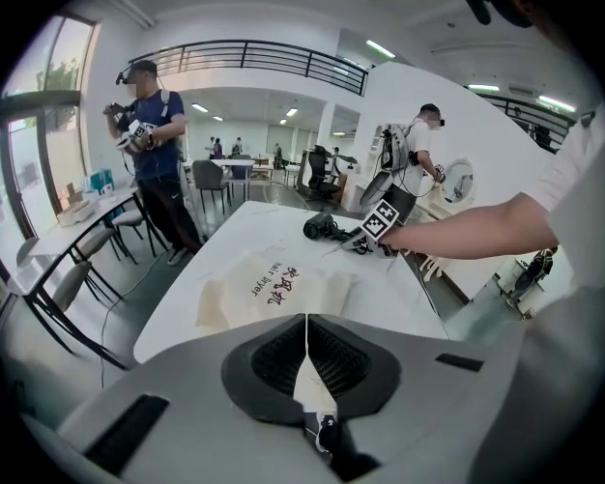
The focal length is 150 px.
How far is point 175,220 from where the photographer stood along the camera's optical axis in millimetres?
934

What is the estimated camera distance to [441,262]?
135.8 cm

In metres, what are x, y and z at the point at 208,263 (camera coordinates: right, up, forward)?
(-0.247, -0.056, 0.343)

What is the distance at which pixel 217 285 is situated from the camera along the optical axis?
0.779ft

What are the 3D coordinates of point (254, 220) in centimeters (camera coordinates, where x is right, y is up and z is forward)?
(-18.8, 8.4, 55.6)

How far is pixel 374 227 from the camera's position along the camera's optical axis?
37.2 centimetres

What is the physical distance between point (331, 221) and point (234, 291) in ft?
1.322

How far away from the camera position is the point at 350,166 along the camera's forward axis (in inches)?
123.50

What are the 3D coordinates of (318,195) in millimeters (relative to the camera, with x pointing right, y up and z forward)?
(357, 1048, 3188)

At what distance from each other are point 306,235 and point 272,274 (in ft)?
0.829

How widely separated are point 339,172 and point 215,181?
268.5 cm

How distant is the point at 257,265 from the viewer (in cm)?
29.2

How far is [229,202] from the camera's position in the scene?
8.038ft

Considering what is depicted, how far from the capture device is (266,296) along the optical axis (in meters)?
0.242

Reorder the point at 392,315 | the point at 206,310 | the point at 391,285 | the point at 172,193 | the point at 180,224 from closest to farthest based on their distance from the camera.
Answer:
the point at 206,310, the point at 392,315, the point at 391,285, the point at 172,193, the point at 180,224

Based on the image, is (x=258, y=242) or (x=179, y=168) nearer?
(x=258, y=242)

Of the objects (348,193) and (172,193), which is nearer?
(172,193)

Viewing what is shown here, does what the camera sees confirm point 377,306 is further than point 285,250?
No

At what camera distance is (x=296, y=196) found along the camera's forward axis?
131.99 inches

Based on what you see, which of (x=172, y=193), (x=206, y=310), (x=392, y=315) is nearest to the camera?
(x=206, y=310)

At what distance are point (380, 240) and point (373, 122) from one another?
3725 millimetres

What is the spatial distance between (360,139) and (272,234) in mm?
3860

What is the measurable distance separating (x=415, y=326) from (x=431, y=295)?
1725mm
